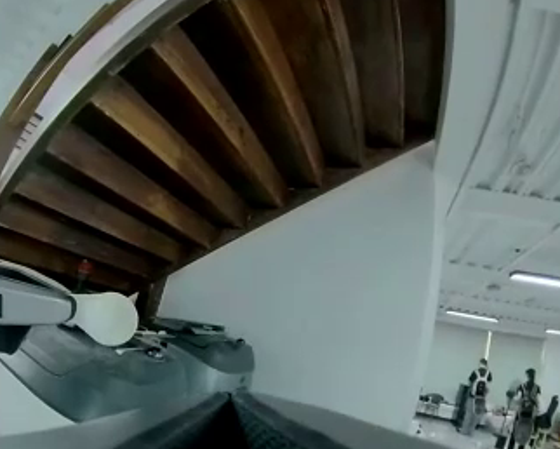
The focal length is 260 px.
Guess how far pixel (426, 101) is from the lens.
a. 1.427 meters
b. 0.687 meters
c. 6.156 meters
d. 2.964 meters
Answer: a. 1.427 meters
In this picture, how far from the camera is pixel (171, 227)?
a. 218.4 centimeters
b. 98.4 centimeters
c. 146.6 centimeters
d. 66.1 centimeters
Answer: c. 146.6 centimeters
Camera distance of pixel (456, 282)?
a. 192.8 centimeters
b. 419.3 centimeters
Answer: b. 419.3 centimeters
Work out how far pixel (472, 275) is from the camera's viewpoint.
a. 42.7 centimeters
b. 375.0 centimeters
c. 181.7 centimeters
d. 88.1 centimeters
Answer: b. 375.0 centimeters
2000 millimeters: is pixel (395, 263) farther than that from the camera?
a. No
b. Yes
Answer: a. No
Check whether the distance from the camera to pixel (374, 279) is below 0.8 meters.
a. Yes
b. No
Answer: b. No
